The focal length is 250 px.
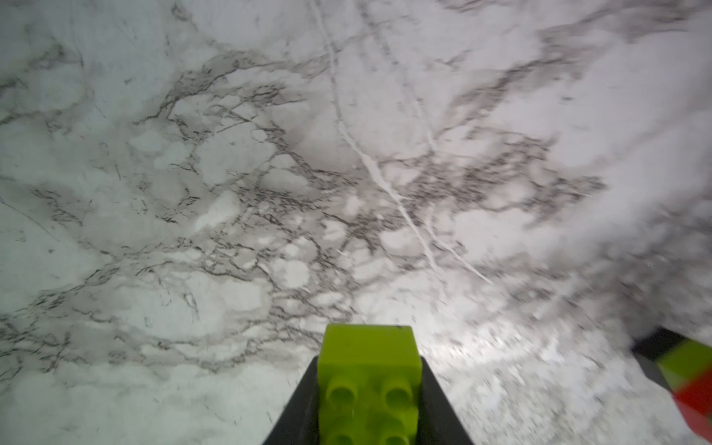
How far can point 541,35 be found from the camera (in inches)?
6.74

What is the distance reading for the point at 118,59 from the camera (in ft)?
0.539

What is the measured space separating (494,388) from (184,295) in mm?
252

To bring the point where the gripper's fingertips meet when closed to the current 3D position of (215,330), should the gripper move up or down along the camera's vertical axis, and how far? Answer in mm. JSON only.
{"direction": "down", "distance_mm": 23}

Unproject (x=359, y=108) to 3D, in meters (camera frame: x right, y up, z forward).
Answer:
(-0.003, 0.077, 0.173)

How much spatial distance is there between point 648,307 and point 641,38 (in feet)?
0.621

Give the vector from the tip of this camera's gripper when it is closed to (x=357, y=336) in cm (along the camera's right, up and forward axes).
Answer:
(-0.2, 2.0, -2.2)

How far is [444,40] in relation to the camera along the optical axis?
17.0cm

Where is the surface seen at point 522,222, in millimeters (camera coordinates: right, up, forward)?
(119, 3, 187)

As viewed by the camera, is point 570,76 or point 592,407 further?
point 592,407

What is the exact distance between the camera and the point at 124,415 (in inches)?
7.68

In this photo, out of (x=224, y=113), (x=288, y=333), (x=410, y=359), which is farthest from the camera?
(x=288, y=333)

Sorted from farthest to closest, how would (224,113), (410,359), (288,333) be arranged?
(288,333) → (224,113) → (410,359)

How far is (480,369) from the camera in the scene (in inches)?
7.89

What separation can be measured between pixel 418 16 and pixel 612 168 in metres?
0.174

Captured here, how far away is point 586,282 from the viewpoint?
0.638 feet

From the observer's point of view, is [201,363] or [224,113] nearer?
[224,113]

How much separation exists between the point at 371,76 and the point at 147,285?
0.707 ft

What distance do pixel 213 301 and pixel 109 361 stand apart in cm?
9.3

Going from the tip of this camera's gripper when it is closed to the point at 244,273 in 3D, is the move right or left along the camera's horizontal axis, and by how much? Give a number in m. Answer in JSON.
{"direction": "left", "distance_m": 0.088}

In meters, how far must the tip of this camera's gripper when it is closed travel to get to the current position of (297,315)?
0.108

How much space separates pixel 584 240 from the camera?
0.625ft

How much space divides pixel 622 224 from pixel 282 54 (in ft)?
0.901

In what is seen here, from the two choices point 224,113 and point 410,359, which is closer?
point 410,359

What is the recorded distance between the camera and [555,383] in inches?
8.04

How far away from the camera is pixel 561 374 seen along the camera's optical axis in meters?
0.203

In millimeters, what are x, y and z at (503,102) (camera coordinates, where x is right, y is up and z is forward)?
(98, 82, 176)
